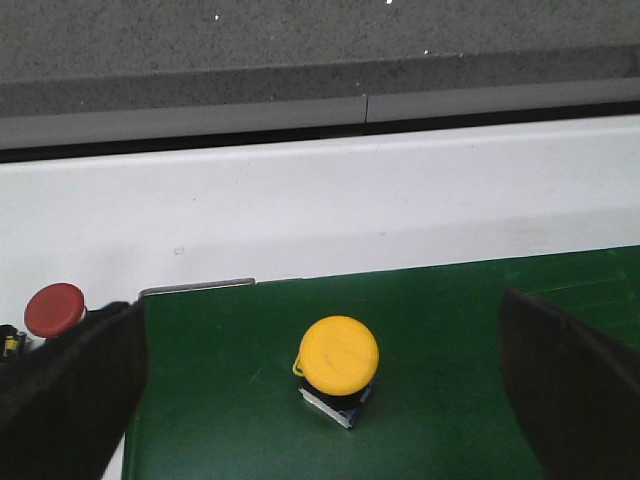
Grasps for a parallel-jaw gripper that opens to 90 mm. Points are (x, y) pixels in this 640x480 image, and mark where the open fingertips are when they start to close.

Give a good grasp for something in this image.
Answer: [[283, 365], [394, 369]]

